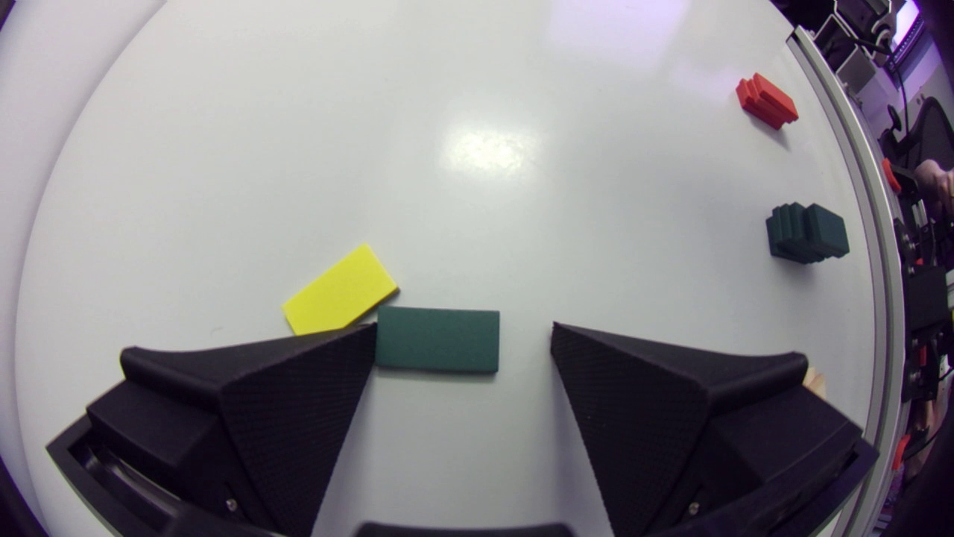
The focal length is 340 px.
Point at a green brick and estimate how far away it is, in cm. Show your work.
Pixel: (432, 340)
Endpoints: (436, 370), (439, 309)
Apparent size = √((439 − 436)² + (370 − 309)²) = 61 px
Actual size ≈ 2.1 cm
Distance from the camera = focal length × actual size ÷ apparent size = 340 × 2.1 ÷ 61 = 11.7 cm
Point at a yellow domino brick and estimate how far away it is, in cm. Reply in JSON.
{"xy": [329, 304], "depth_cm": 11.2}
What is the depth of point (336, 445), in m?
0.081
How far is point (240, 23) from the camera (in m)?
0.186
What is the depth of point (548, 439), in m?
0.103
